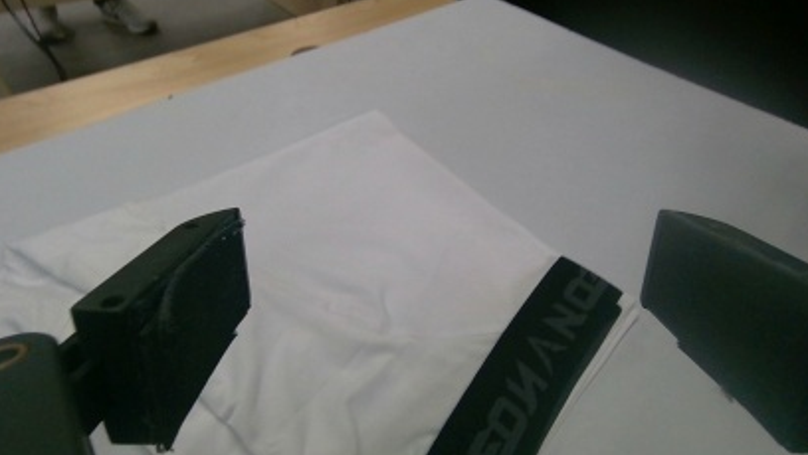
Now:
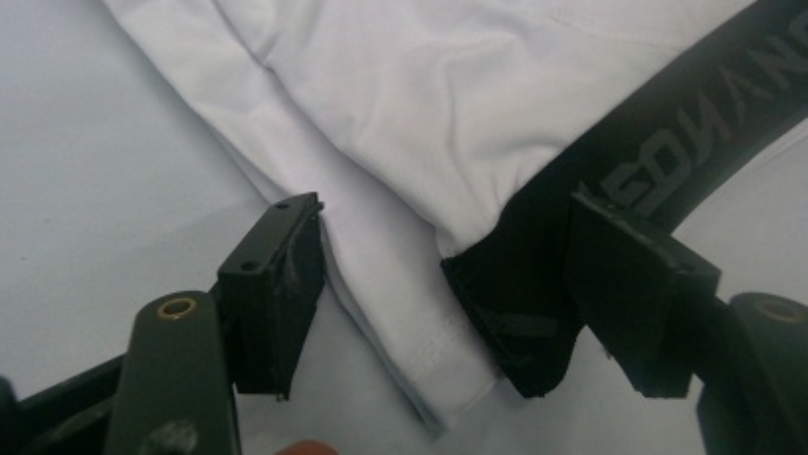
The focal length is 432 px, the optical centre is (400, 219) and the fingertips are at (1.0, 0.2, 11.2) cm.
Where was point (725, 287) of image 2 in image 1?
out of view
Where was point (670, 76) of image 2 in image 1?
[496, 355]
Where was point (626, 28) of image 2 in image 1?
[462, 327]
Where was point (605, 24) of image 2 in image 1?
[448, 329]
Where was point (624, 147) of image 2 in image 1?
[477, 419]
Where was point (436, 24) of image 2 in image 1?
[336, 358]
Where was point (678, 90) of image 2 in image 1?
[503, 364]
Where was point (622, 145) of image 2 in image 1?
[475, 418]
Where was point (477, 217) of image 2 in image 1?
out of view
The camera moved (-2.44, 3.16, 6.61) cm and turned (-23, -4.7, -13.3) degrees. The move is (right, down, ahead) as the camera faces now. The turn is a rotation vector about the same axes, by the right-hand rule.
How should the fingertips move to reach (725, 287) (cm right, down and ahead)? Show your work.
In image 1: out of view, so can't triangulate
Depth ≈ 12.2 cm
Right of the camera = (x - centre x) × depth / focal length = (725 - 400) × 12.2 / 432 = 9.2 cm
Down from the camera = (y - centre y) × depth / focal length = (287 - 219) × 12.2 / 432 = 1.9 cm
From the fingertips = (right, down, depth) - fingertips = (9.2, 1.9, 12.2) - (1.0, 0.2, 11.2) = (8.2, 1.7, 1.0) cm
Between the fingers? no
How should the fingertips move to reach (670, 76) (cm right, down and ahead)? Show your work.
In image 1: (496, 355)
Lens distortion: small
With the camera's turn undone = (496, 355) rotated by (23, 4.7, 13.3) degrees = (515, 201)
Disparity in x = 515 - 670 = -155 px
Pixels from centre = 515 - 400 = 115 px
Depth = (focal length × move right - pixels from centre × move ahead) / disparity = (432 × (-2.44) - 115 × 6.61) / (-155) = (-1054.08 - 760.15) / (-155) = -1814.23 / (-155) = 11.7 cm
Right of the camera = (x - centre x) × depth / focal length = (670 - 400) × 11.7 / 432 = 7.3 cm
Down from the camera = (y - centre y) × depth / focal length = (76 - 219) × 11.7 / 432 = -3.9 cm
From the fingertips = (right, down, depth) - fingertips = (7.3, -3.9, 11.7) - (1.0, 0.2, 11.2) = (6.3, -4.1, 0.5) cm
Between the fingers? no
